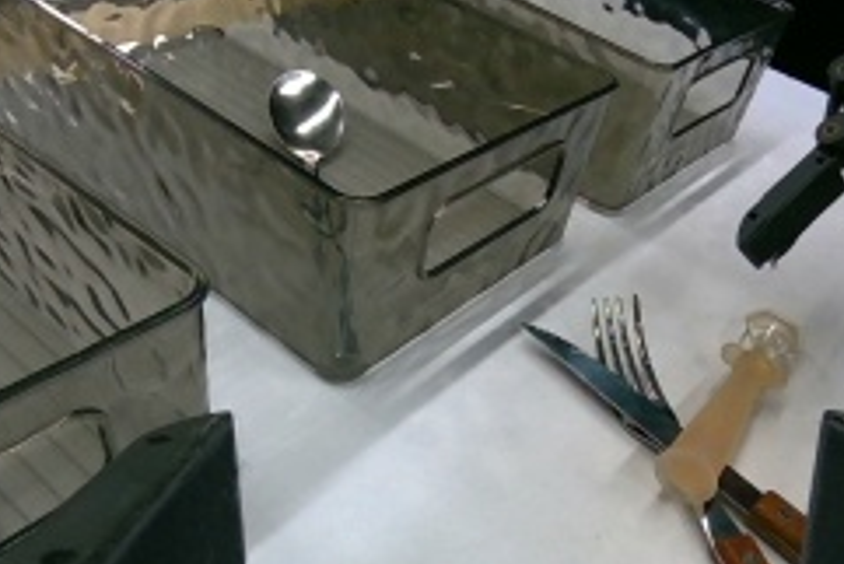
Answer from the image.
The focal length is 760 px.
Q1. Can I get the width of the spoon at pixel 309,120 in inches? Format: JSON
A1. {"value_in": 1.6}

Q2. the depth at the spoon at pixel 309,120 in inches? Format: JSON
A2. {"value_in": 13.8}

